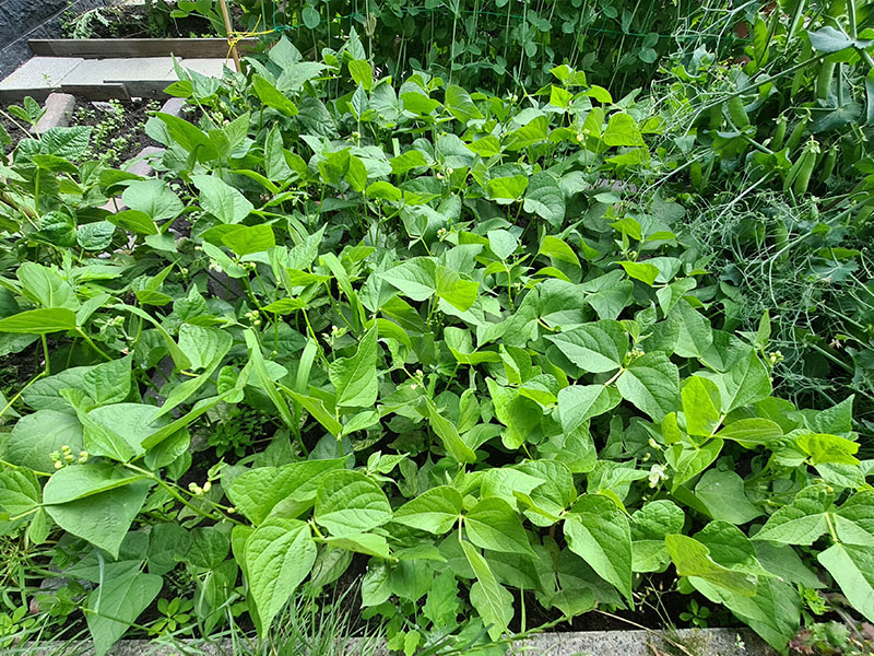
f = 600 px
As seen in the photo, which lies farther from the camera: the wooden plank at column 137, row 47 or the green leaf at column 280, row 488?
The wooden plank
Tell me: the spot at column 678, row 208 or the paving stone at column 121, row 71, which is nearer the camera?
The spot at column 678, row 208
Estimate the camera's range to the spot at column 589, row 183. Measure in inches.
42.5 inches
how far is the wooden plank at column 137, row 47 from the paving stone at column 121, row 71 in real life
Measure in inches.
5.8 inches
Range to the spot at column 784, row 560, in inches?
29.2 inches
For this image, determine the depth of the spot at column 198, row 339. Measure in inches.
29.8 inches
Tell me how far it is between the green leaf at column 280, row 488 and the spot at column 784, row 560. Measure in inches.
24.4 inches
